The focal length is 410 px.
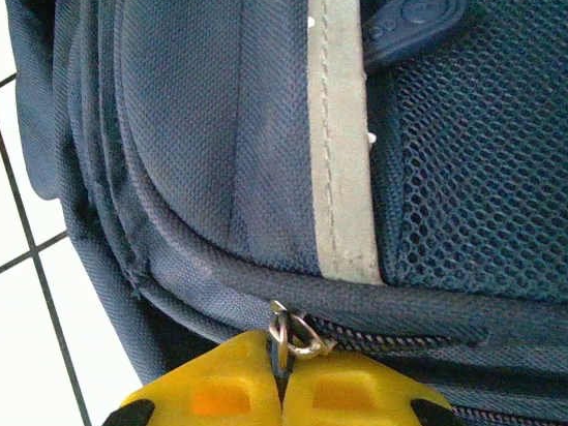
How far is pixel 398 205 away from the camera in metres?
0.068

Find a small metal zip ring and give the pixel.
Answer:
(296, 334)

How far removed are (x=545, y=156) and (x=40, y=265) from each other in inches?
8.24

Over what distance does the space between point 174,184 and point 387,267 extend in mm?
41

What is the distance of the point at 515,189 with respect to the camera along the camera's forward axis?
0.210 ft

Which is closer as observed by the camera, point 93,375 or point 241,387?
point 241,387

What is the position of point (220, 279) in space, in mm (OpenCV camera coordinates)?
(-12, 12, 74)

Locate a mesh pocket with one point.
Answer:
[487,160]

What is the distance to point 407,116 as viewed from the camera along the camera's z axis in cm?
7.1

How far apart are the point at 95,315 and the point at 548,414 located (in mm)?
173

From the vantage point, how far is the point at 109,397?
0.177 m

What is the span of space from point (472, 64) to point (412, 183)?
24 mm

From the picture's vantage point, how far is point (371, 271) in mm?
66

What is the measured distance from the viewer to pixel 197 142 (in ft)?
0.256

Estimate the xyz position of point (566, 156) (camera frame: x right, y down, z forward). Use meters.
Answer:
(0.043, -0.009, 0.063)

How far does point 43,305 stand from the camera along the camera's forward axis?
0.624ft

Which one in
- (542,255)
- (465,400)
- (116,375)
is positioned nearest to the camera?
(542,255)

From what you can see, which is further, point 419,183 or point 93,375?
point 93,375

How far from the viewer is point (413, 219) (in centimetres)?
6.8
